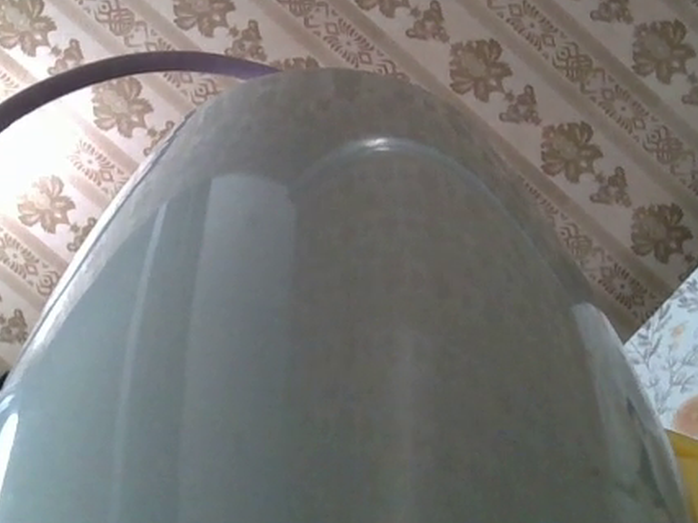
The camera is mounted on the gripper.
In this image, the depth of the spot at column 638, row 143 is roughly 0.705 m.
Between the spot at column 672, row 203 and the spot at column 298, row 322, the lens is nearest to the spot at column 298, row 322.
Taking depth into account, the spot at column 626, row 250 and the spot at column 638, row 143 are 0.119 m apart.
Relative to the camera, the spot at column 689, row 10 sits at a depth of 0.677 m.
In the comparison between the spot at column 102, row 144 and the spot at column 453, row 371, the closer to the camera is the spot at column 453, row 371.
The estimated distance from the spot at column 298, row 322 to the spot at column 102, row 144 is 0.692 m.
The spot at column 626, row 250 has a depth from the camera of 0.729 m.
